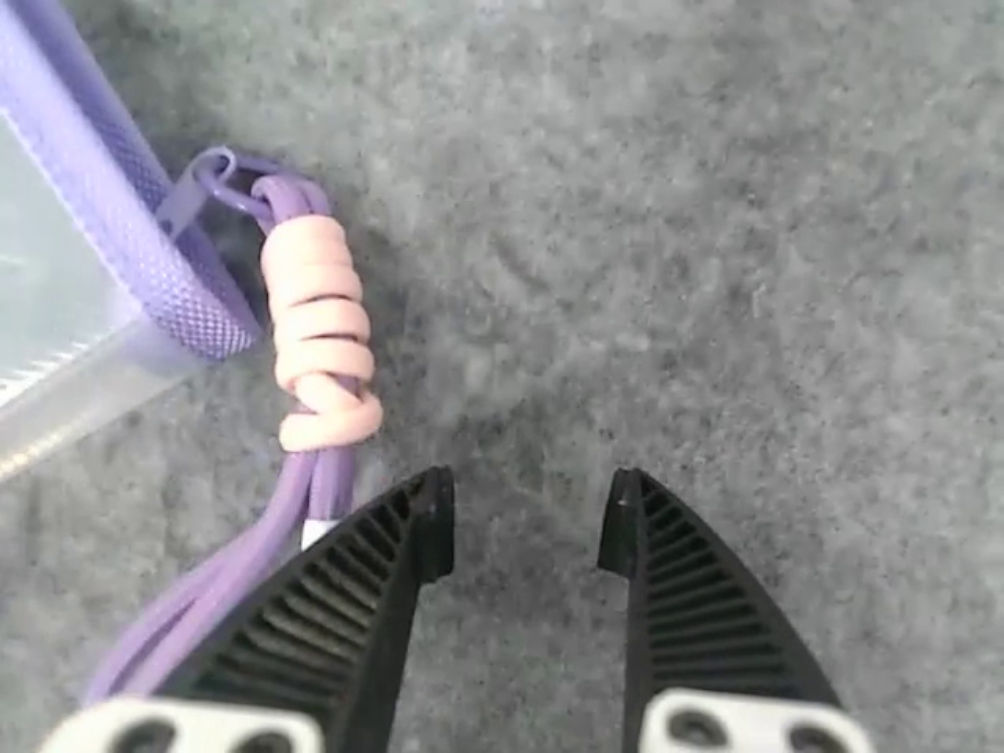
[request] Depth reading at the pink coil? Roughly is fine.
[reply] The distance from the camera to the pink coil is 12 centimeters.
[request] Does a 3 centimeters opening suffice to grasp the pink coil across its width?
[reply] yes
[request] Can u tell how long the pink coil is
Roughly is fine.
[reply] The estimate for the length of the pink coil is 4 centimeters.
